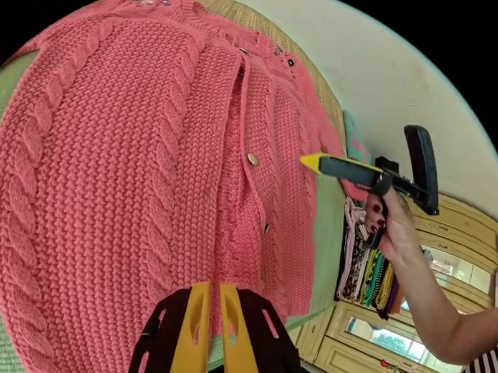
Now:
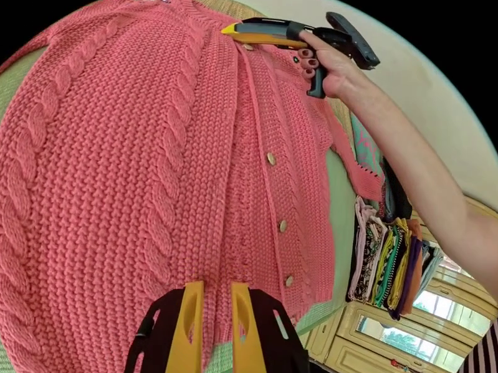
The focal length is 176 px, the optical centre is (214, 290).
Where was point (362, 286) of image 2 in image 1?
[350, 286]
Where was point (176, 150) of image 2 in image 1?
[169, 163]
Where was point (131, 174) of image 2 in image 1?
[128, 189]
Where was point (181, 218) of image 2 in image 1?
[178, 228]
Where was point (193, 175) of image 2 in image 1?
[186, 187]
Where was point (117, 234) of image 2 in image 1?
[121, 246]
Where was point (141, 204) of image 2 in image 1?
[140, 217]
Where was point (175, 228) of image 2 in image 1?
[173, 238]
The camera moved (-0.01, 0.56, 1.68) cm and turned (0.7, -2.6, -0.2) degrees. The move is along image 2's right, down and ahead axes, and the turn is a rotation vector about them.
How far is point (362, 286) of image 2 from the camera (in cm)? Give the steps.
In image 1: (350, 286)
Lens distortion: too large to triangulate
Depth ≈ 46.2 cm
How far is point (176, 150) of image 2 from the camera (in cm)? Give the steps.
In image 1: (169, 163)
Lens distortion: too large to triangulate
Depth ≈ 10.4 cm
